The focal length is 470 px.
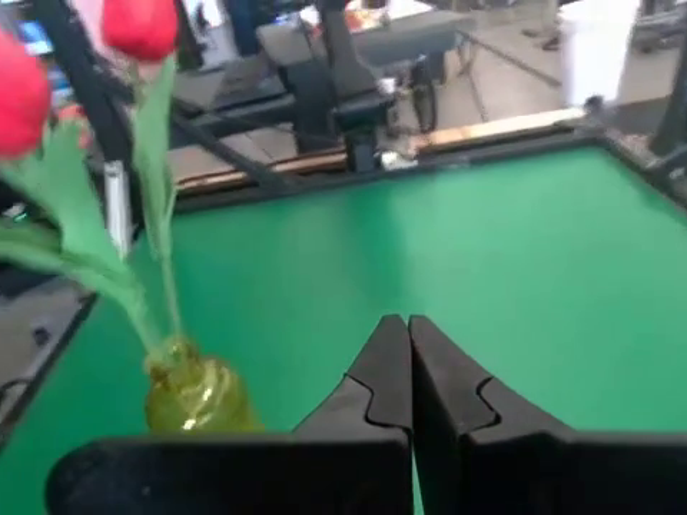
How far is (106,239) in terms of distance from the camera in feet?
0.629

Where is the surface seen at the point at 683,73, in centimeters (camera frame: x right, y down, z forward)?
(169.4, -91.8, 220.9)

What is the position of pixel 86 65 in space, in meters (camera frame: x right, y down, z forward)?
(-0.344, -0.258, 0.628)

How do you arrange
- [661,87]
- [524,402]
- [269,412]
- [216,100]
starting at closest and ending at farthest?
[524,402]
[269,412]
[216,100]
[661,87]

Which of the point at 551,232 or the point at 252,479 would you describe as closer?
the point at 252,479

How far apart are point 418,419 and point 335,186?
2.187 feet

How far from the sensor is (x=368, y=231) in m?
0.610

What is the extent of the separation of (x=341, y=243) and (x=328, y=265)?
47mm

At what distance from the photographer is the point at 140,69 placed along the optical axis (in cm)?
24.5

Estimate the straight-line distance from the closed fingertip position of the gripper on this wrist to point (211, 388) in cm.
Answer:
21.5

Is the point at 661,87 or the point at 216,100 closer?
the point at 216,100

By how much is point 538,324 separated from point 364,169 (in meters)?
0.403

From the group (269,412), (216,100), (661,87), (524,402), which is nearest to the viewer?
(524,402)

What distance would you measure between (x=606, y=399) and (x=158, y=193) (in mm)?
348

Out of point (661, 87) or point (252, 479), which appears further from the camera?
point (661, 87)

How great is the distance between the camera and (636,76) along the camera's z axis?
3420mm

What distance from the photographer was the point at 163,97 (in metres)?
0.247

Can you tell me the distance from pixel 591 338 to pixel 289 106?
826 mm

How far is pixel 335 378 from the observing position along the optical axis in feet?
1.355

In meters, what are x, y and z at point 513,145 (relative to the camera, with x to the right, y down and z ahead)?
(0.274, -0.181, 0.733)

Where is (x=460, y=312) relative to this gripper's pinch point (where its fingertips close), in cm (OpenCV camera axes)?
(10.0, 3.5, 34.3)

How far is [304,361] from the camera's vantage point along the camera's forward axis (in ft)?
1.433

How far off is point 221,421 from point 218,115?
841mm

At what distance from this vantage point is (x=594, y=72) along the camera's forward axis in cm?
309.6

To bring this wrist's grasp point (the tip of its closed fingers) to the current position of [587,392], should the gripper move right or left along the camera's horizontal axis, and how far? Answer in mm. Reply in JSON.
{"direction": "right", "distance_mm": 176}

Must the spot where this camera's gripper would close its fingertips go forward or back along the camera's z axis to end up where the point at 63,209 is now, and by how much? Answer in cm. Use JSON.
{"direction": "forward", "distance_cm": 6.1}

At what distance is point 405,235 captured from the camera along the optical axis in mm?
587
